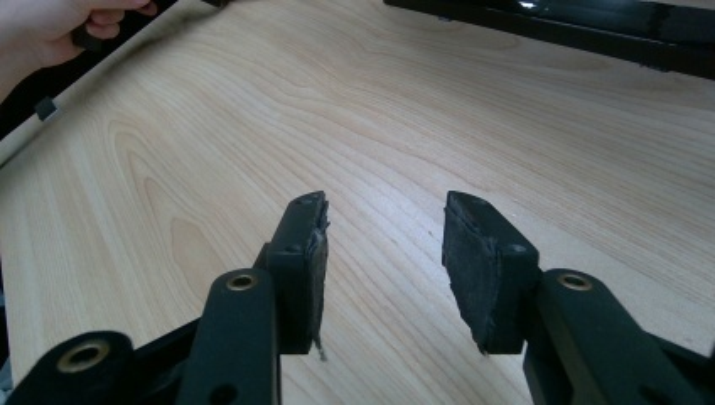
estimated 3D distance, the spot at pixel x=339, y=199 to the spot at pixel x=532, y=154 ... 10.0 cm
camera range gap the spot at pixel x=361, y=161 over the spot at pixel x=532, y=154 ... 3.5 cm
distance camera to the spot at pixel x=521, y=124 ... 18.8 cm
